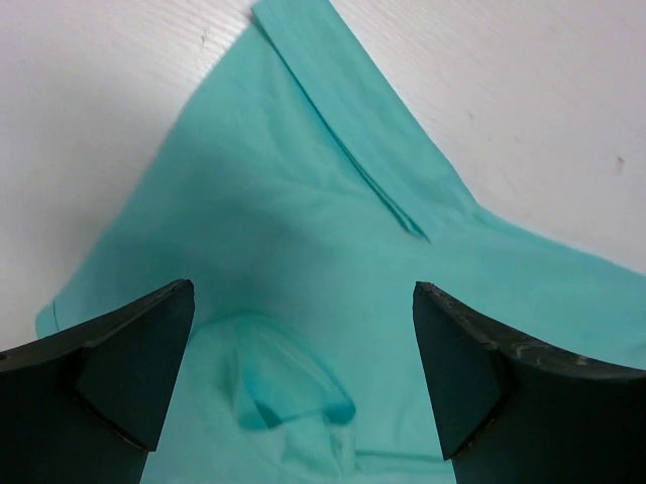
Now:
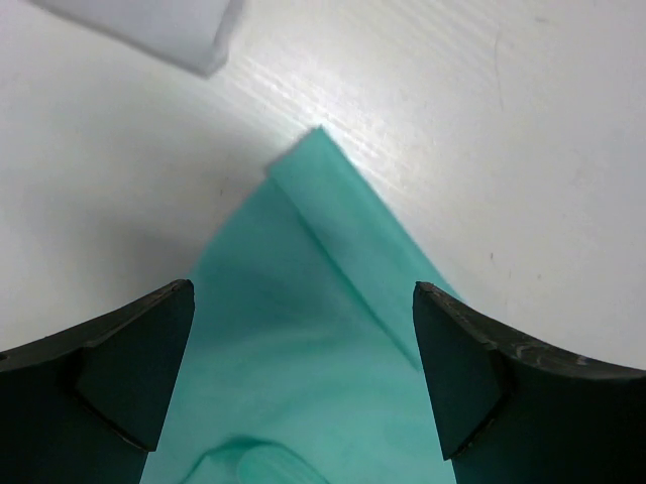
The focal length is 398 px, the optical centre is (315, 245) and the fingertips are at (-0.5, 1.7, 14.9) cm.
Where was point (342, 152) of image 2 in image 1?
[331, 5]
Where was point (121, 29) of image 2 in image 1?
out of view
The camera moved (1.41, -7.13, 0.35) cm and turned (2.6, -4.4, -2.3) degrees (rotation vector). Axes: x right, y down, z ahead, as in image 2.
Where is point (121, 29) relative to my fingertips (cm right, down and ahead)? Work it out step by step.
In image 1: out of view, so can't triangulate
Depth: about 16.8 cm
Right of the camera: about -8.3 cm
Down from the camera: about -9.3 cm
Offset = (right, down, depth) - fingertips = (-8.3, -9.3, 16.8) - (-0.5, 1.7, 14.9) = (-7.8, -11.0, 1.9) cm
Between the fingers? no
